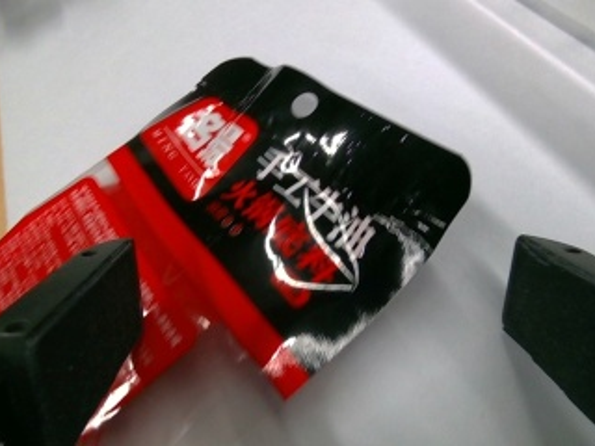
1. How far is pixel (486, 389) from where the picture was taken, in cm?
About 9.6 centimeters
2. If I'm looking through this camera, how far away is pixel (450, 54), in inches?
About 5.7 inches
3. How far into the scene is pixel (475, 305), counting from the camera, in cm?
About 10.5 centimeters
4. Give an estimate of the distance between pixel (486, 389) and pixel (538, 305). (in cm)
About 2.9 centimeters
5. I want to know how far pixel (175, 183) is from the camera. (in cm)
About 12.9 centimeters
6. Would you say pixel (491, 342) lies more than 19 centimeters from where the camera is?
No
